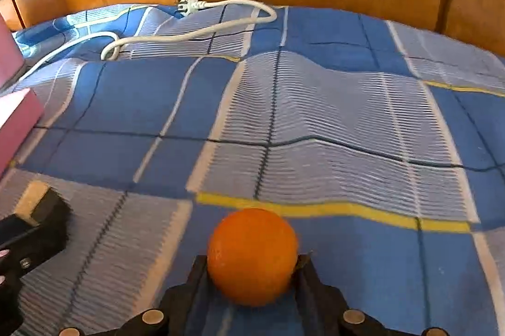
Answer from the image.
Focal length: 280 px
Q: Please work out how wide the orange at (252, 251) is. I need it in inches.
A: 1.4 inches.
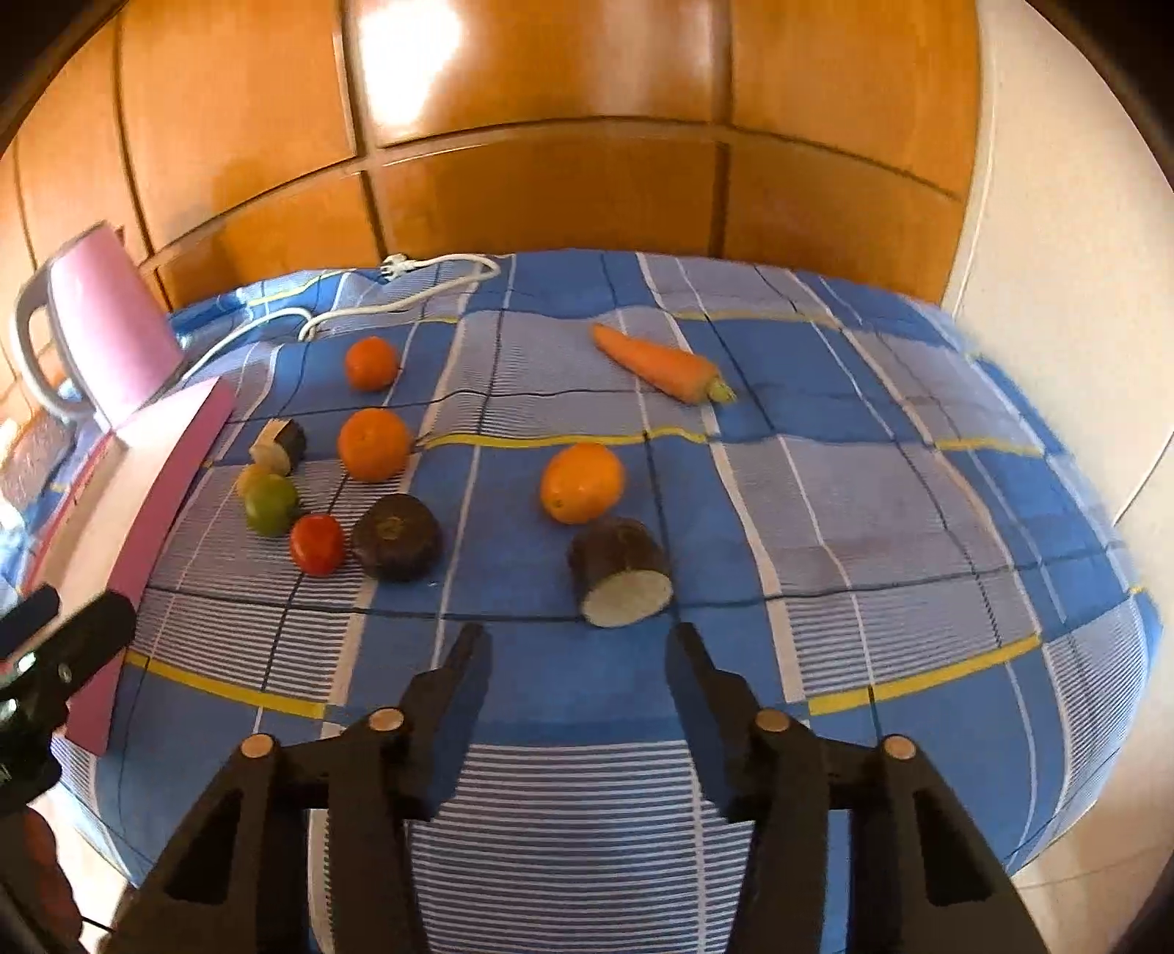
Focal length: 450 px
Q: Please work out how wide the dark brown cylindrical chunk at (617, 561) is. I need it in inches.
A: 1.4 inches.
